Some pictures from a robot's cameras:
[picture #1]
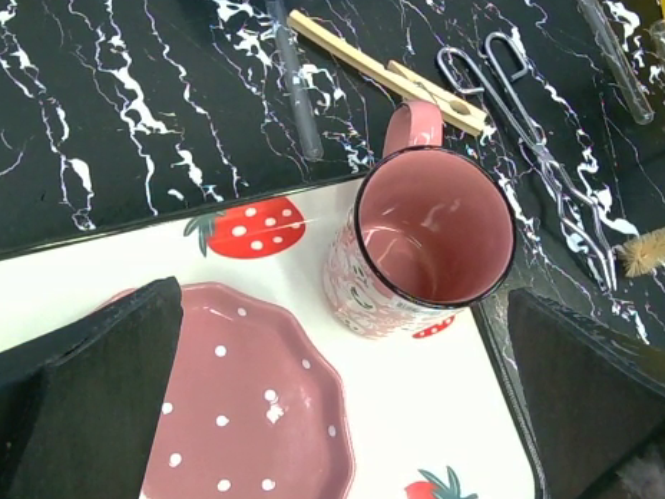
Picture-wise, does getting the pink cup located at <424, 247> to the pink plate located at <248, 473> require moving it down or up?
down
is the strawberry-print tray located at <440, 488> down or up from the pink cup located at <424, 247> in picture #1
down
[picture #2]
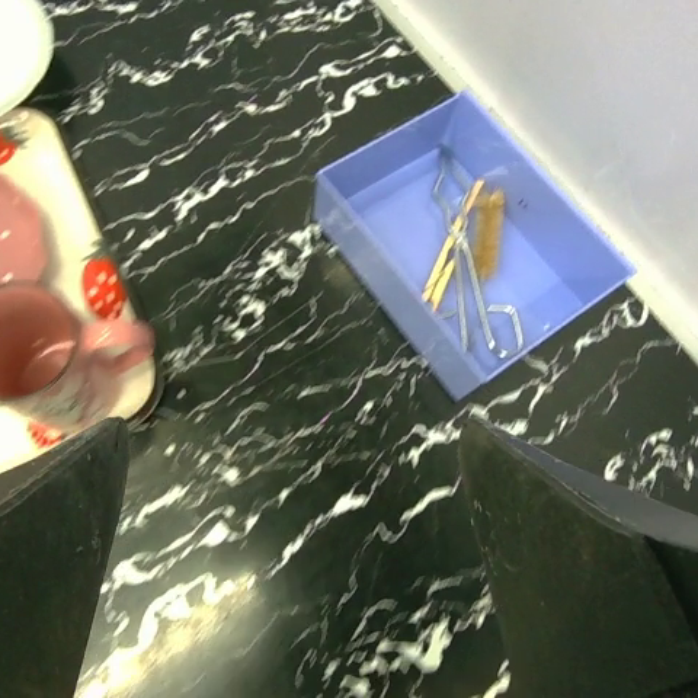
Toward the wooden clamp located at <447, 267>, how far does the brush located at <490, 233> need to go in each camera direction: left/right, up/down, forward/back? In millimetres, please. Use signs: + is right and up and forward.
[-43, -33, -7]
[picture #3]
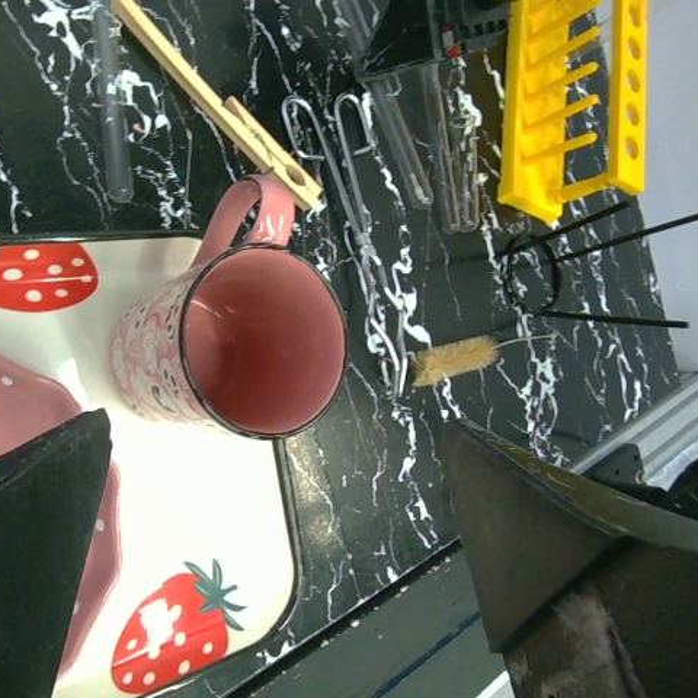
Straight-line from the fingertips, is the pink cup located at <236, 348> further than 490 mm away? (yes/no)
No.
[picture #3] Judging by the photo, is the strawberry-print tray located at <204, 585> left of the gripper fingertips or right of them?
left
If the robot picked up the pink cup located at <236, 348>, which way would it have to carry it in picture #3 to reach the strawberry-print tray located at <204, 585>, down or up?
down
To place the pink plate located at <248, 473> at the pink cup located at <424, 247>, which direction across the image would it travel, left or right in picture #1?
right
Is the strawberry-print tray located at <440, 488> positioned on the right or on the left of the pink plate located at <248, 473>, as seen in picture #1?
right
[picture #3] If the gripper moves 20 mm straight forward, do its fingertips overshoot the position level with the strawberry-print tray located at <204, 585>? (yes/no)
No.
